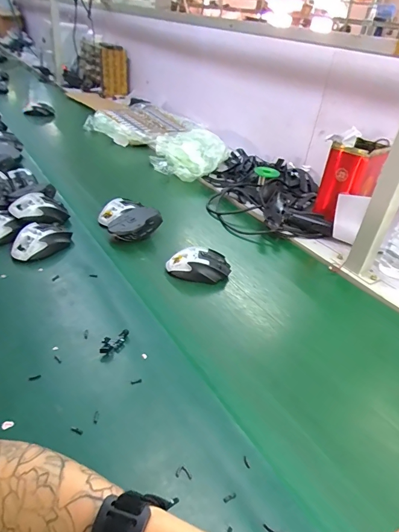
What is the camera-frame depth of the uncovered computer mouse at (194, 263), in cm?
68.2
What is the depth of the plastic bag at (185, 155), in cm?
113.7
